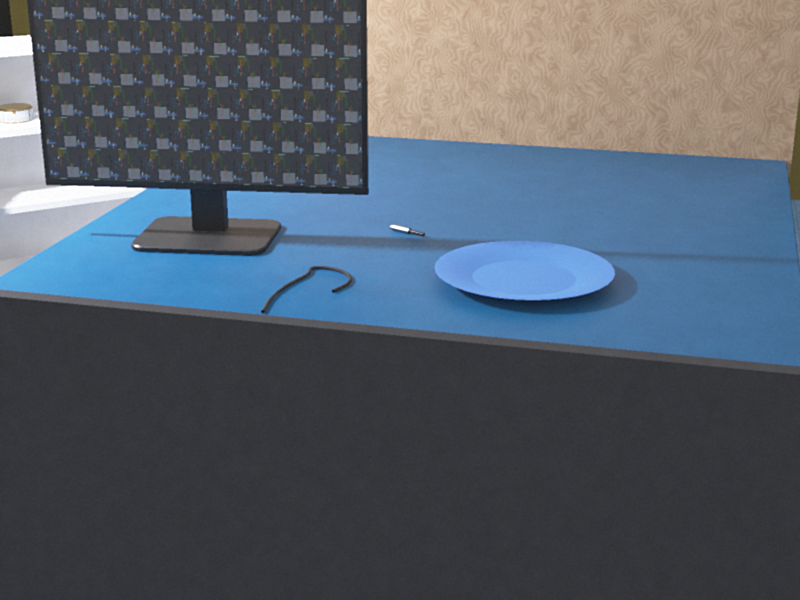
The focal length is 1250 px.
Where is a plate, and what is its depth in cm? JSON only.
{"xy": [524, 270], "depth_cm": 189.3}
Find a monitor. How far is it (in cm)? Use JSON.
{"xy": [203, 105], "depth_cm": 197.4}
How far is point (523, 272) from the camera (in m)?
1.88
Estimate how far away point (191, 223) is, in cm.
209.9
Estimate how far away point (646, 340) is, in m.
1.64
